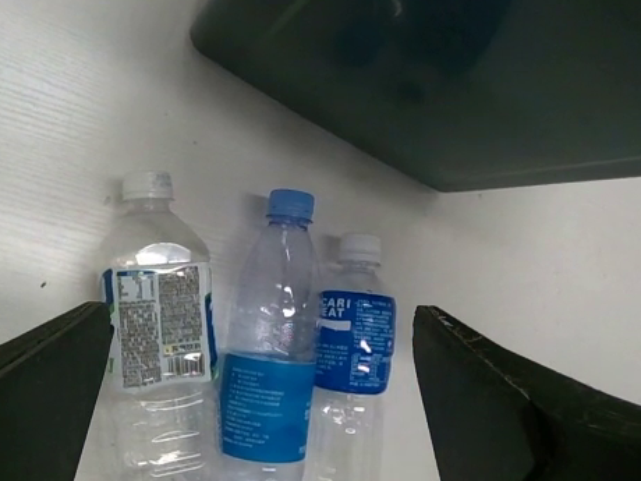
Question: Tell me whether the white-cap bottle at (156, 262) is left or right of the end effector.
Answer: Left

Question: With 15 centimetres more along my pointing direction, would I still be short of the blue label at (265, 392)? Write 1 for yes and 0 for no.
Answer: 0

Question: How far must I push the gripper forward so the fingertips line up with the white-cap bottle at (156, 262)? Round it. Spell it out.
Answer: Eleven centimetres

